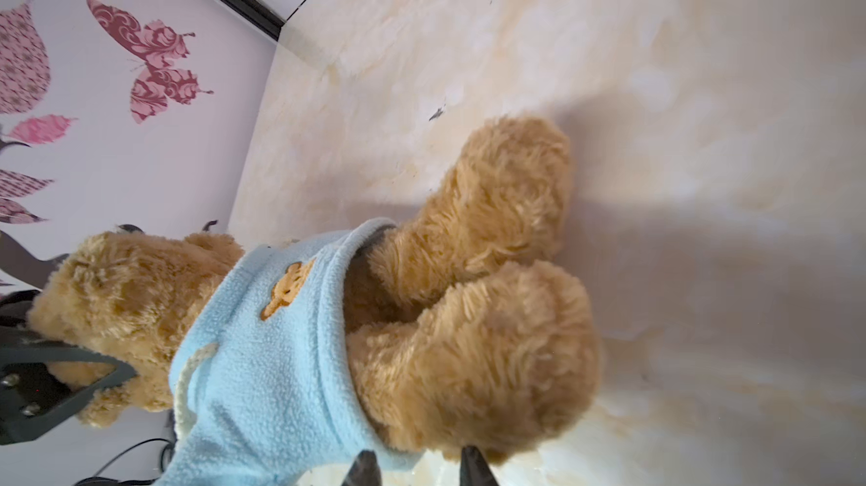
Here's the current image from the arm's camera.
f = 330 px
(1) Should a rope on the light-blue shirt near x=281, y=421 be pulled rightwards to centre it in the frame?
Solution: yes
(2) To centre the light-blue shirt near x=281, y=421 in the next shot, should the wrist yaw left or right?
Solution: left
